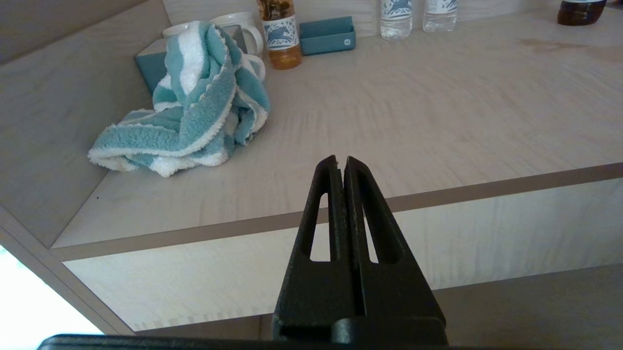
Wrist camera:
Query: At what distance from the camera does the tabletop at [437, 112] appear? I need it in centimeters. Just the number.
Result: 41.7
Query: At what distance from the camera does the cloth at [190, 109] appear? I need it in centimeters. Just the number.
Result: 33.1
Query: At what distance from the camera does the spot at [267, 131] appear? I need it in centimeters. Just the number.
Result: 43.3
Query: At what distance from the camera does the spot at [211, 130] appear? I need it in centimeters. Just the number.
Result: 33.7
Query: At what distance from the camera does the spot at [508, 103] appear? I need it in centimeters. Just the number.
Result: 41.0
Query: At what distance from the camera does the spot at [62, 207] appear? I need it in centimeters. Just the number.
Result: 32.5
